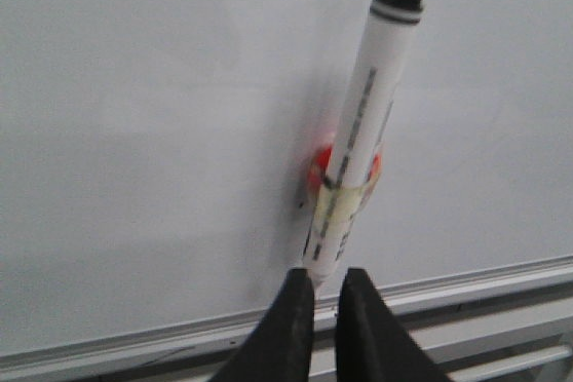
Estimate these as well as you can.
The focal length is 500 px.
[INFO] the marker pen @ (354, 151) fingertip range: 62 millimetres
